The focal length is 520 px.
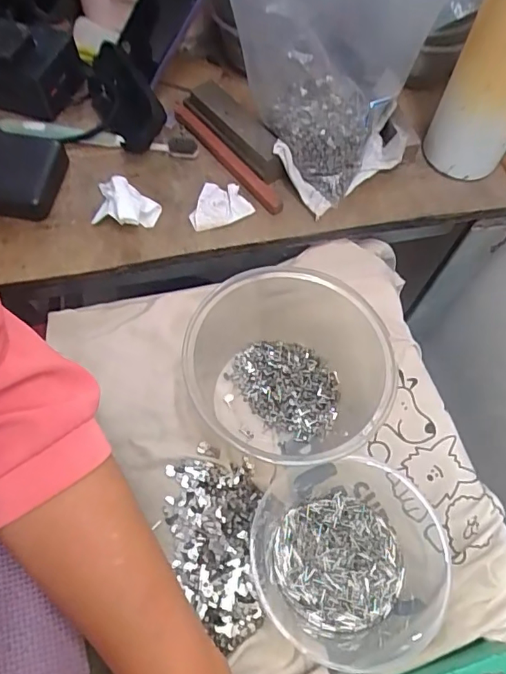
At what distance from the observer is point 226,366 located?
42.2 cm

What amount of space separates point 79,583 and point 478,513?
28.1 centimetres

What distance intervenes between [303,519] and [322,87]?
0.381 metres

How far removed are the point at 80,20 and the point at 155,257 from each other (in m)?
0.288

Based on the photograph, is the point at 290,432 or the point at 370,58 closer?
the point at 290,432

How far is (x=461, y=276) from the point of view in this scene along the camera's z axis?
574 mm

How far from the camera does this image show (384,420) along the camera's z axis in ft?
1.334

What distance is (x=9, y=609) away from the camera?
33.4 centimetres

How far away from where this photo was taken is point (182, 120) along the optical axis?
496mm

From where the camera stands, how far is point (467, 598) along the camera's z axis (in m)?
0.339

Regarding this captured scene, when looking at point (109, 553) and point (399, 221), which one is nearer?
point (109, 553)

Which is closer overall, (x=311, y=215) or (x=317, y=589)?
(x=317, y=589)

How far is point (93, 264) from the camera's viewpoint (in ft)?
1.374

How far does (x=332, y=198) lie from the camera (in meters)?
0.462

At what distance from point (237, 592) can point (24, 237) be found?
1.070 feet

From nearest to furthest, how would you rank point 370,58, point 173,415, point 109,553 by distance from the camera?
point 109,553, point 173,415, point 370,58

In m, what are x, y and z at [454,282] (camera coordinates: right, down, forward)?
(0.228, -0.062, 0.585)

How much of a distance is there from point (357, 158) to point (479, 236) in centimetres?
14.9

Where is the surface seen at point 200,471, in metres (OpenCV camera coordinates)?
(-0.038, 0.097, 0.374)

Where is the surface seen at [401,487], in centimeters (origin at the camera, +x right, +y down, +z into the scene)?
(11.2, 11.4, 39.0)

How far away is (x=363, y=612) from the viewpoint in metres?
0.334

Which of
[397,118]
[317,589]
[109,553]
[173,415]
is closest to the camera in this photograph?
[109,553]

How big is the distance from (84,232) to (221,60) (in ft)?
0.806
